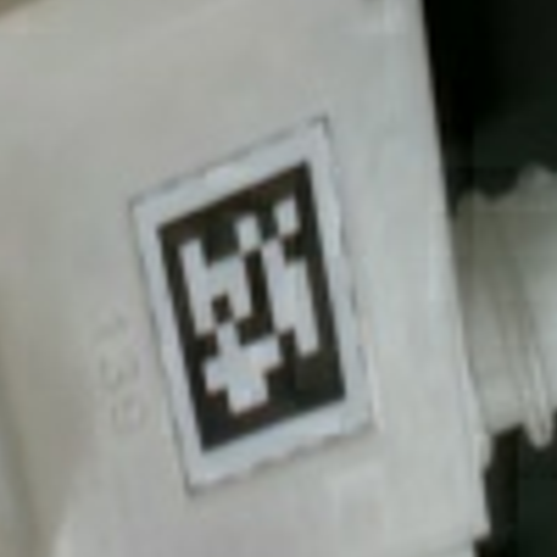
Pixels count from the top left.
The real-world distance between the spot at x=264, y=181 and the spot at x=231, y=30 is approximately 1.2 centimeters.
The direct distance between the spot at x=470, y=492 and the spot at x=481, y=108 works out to 6.1 centimeters.
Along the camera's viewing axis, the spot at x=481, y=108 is 16.8 centimeters out.
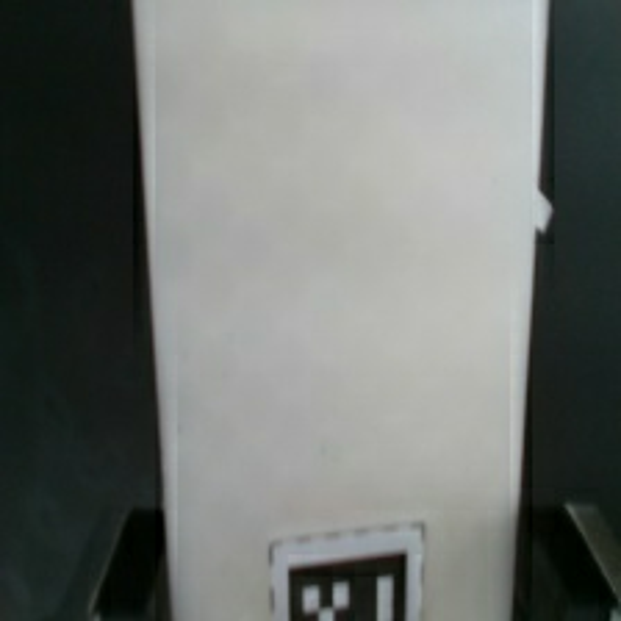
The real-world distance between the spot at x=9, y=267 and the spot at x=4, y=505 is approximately 7.7 centimeters.
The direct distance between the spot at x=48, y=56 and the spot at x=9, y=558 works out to 15.7 centimeters.
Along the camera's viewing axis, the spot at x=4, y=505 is 24.1 centimeters out.
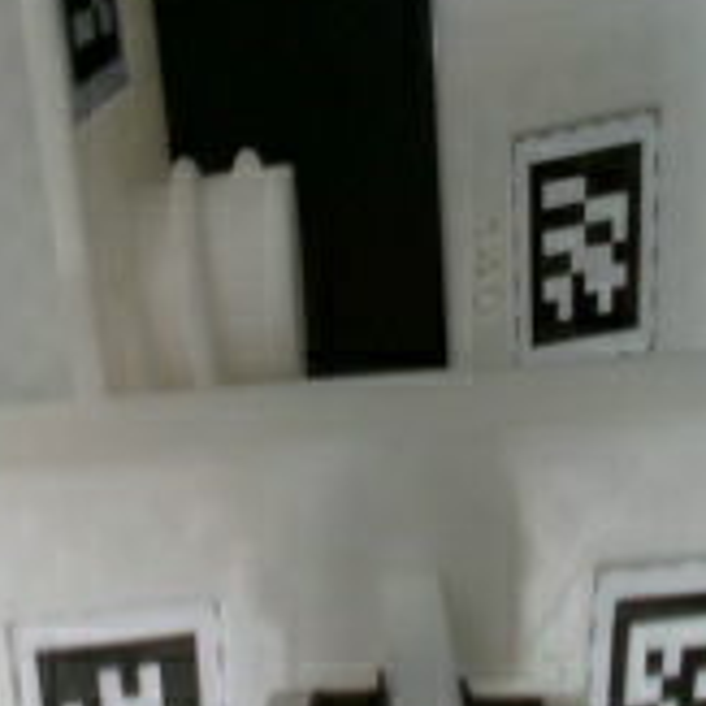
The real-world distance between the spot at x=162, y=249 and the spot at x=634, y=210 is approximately 8.3 centimeters.
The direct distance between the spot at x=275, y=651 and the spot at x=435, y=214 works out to 7.1 centimeters.
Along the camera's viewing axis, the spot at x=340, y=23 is 12.9 centimeters out.
